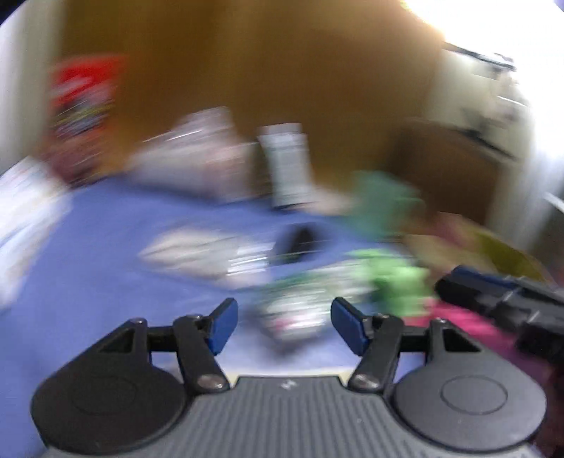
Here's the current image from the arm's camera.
How far is it from the spot at (197, 230) over to the spot at (376, 280) (millimetres)?
Answer: 210
Is the distance from the camera to the spot at (110, 206) greater than the distance to the spot at (362, 41)? (yes/no)
Answer: No
Is the distance from the camera to the spot at (283, 215) greater than the distance to the spot at (197, 230)? (yes/no)
Answer: Yes
